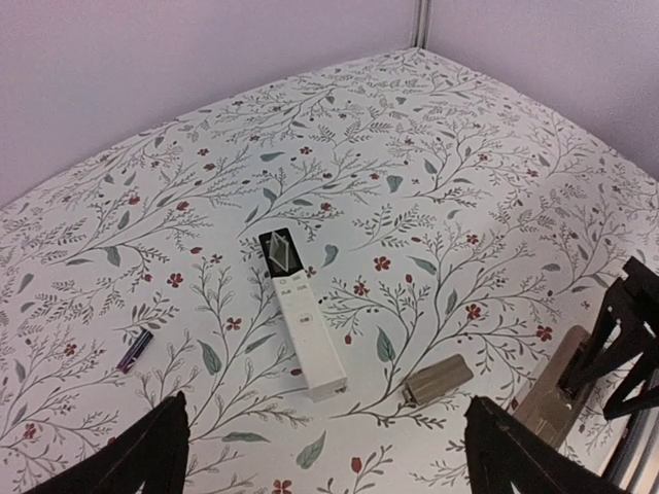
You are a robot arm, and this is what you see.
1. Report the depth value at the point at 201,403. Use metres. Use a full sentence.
The point at 201,403 is at a depth of 0.238 meters.
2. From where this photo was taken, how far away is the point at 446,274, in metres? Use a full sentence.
In camera coordinates, the point at 446,274 has a depth of 0.317 meters.
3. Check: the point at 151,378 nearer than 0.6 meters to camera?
yes
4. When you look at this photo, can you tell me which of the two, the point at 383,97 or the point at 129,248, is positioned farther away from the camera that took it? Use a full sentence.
Between the point at 383,97 and the point at 129,248, the greater distance from the camera belongs to the point at 383,97.
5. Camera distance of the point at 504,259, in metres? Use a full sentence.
By my estimate, the point at 504,259 is 0.326 meters from the camera.
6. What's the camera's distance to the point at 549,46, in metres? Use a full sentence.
The camera is separated from the point at 549,46 by 0.538 meters.
